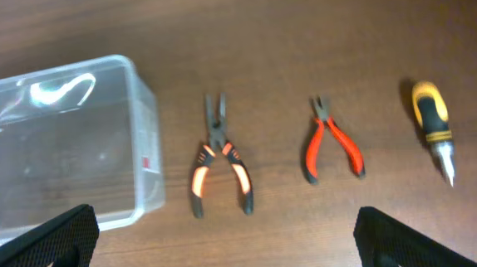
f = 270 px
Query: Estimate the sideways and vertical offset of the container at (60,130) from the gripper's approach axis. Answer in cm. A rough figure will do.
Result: 25 cm to the left, then 11 cm down
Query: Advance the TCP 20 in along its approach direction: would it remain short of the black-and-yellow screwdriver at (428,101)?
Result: No
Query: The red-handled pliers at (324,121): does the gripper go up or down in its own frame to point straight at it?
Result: Down
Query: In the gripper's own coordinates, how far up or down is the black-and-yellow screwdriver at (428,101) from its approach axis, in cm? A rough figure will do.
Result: 4 cm down
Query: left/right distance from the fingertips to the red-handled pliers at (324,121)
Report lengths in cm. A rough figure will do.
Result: 13 cm to the right
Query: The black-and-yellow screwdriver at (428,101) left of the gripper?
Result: No
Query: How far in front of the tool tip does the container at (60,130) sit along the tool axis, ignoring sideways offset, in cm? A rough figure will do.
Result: Around 29 cm
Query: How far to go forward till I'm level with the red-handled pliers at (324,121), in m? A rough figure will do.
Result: Around 0.25 m
